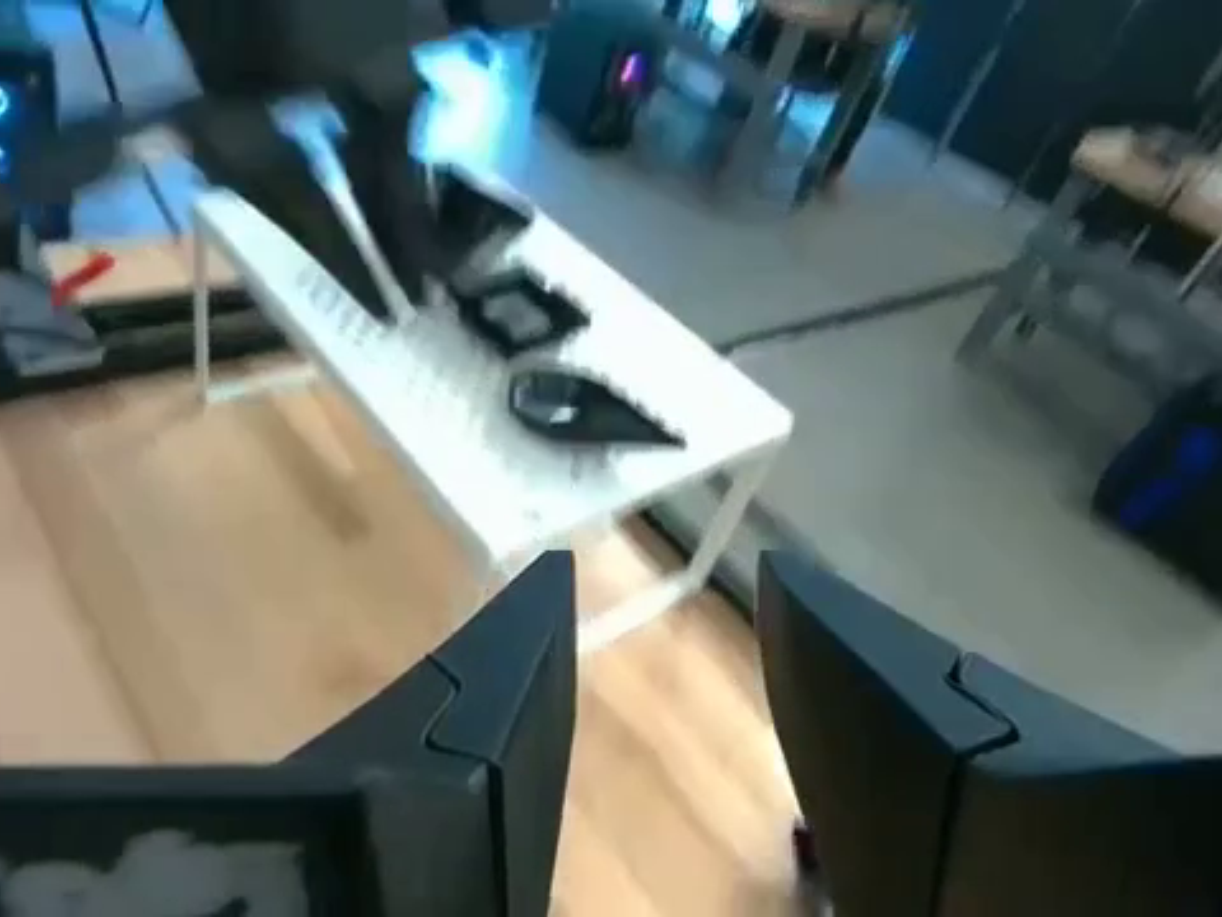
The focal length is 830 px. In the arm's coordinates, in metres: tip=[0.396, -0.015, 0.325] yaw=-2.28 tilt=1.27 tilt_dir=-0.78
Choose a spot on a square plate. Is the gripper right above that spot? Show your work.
Square plate: at (520, 312)
Going straight down, the gripper lands: below the picture
Offset right in the picture ~ -0.025 m
Offset up in the picture ~ 0.346 m
Picture right, in the arm's axes = (cos(yaw), sin(yaw)) = (cos(-2.28), sin(-2.28)) = (-0.651, -0.759)
Picture up, in the arm's axes = (-sin(yaw), cos(yaw)) = (0.759, -0.651)
Move = offset right * picture right + offset up * picture up = -0.025 * (-0.651, -0.759) + 0.346 * (0.759, -0.651) = (0.279, -0.206) m
Goal = tip + move = (0.396, -0.015) + (0.279, -0.206) = (0.675, -0.221) m
Length of the move = sqrt(0.279**2 + (-0.206)**2) = 0.347 m
Lined up (within 0.02 m)? 0.347 >= 0.02, so no
